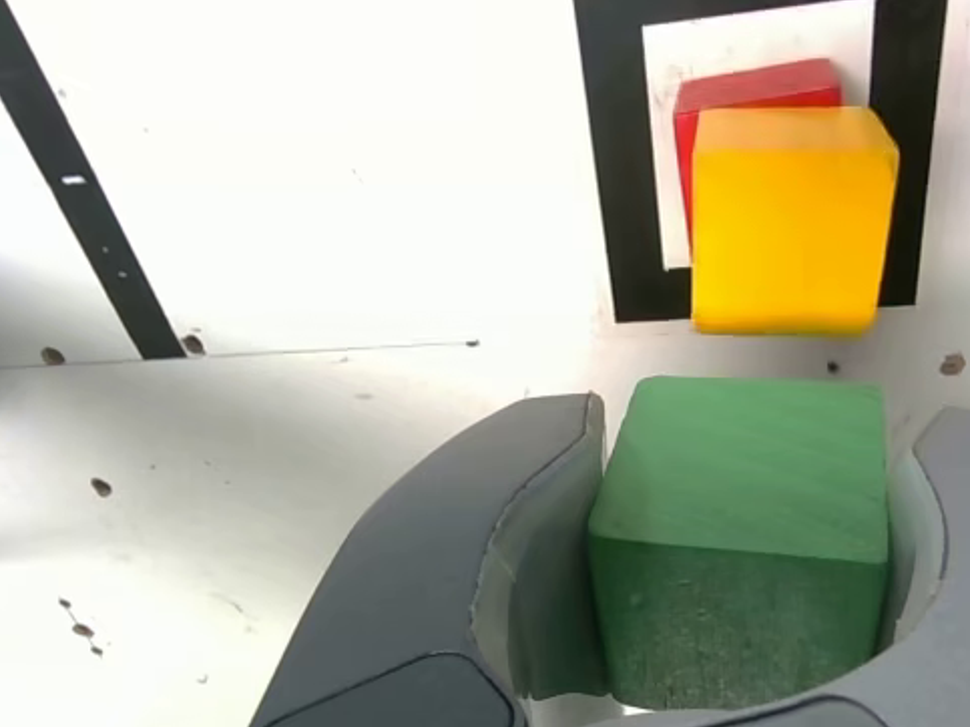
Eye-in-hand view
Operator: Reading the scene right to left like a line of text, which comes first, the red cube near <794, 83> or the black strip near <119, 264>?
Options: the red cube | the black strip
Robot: the red cube
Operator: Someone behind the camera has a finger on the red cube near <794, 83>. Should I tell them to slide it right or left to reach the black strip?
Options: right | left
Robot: left
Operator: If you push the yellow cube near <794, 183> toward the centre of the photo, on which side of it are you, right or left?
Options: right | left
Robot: right
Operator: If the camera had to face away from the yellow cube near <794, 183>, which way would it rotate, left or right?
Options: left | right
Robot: left
